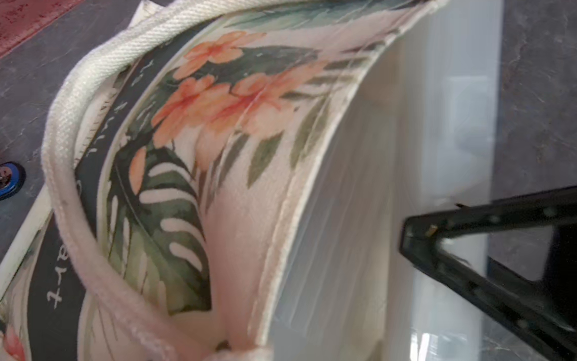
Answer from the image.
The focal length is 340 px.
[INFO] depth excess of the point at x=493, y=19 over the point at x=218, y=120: 1.6 in
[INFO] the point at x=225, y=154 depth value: 4.1 in
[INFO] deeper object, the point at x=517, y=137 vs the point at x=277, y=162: the point at x=517, y=137
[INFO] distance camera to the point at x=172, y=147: 4.9 in
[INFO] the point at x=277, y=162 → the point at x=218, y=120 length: 1.5 in
